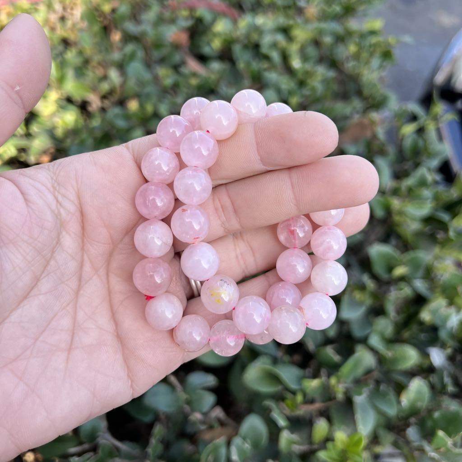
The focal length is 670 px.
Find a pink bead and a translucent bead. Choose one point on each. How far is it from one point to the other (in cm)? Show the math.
Pink bead: at (287, 325), depth: about 19.2 cm
Translucent bead: at (219, 293), depth: about 19.3 cm
Difference across the image: about 2.1 cm
Depth difference = 19.3 - 19.2 = 0.1 cm
Distance = sqrt(difference across the image^2 + depth difference^2) = sqrt(2.1^2 + 0.1^2) = 2.1 cm
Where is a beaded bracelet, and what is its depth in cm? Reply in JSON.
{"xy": [203, 256], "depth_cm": 19.5}
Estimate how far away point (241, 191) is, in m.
0.201
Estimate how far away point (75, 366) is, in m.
0.183
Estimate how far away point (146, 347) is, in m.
0.193
